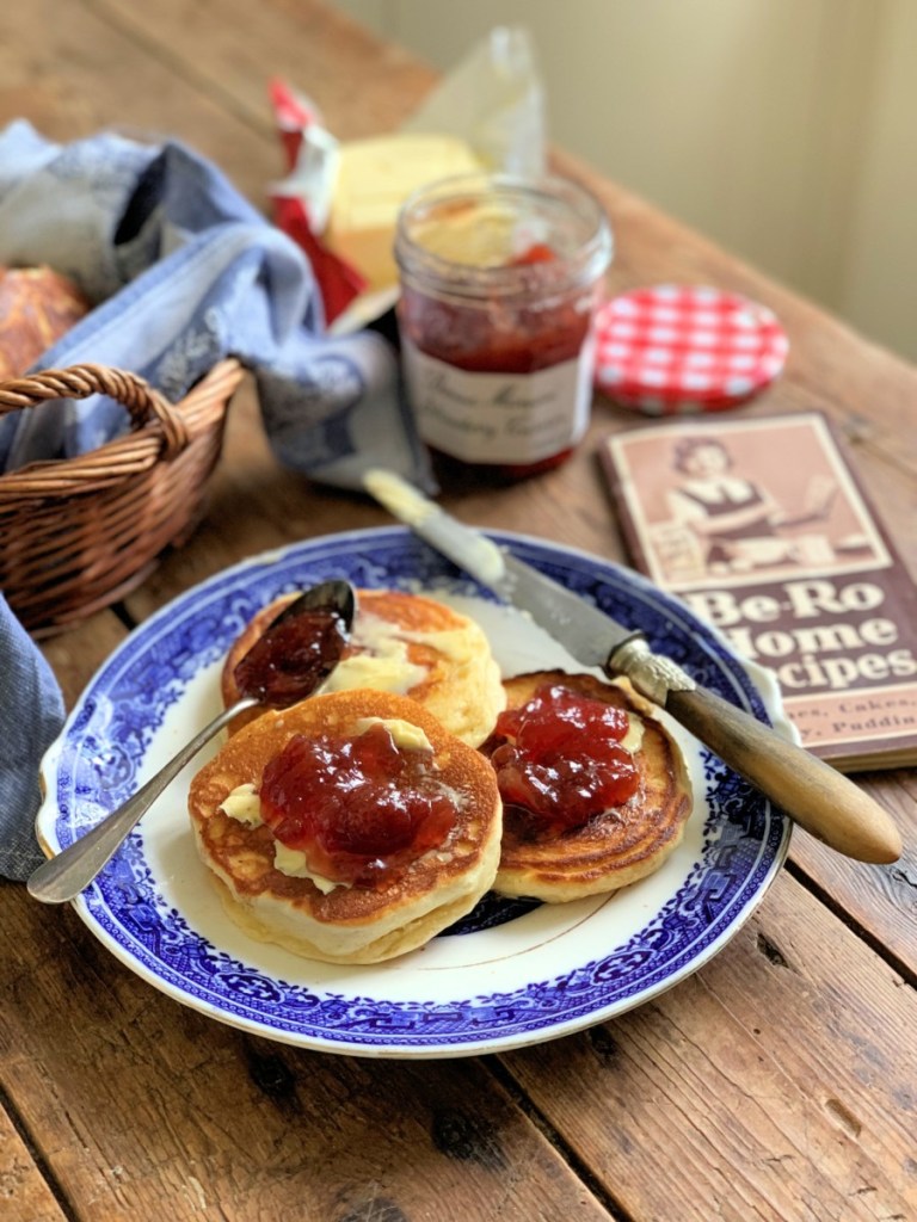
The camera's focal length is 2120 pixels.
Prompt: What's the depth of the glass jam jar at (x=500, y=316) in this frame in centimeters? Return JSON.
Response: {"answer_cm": 76.6}

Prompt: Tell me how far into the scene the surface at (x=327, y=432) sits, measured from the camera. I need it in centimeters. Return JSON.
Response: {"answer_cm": 80.0}

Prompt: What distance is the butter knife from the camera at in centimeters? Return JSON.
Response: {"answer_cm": 65.5}

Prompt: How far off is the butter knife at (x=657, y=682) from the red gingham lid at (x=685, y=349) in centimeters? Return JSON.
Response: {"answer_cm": 25.7}

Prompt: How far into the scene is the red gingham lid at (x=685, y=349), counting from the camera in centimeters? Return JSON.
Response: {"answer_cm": 87.4}

